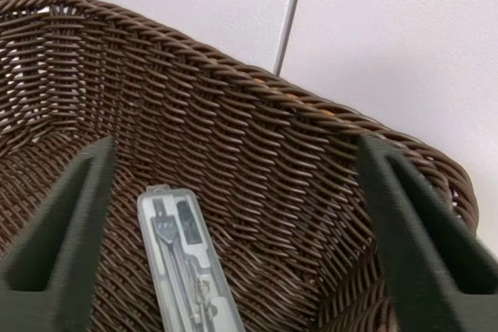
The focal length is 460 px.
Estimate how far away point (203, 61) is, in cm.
25.3
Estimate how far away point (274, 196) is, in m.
0.262
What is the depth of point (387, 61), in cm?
20.7
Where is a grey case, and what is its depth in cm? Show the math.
Position in the image: (196, 298)
Edges: (158, 302), (228, 286)
Span in pixels = sqrt((228 - 158)^2 + (302 - 286)^2) = 72 px
Real span ≈ 3.6 cm
Distance = focal length * real span / span in pixels = 460 * 3.6 / 72 = 23.0 cm
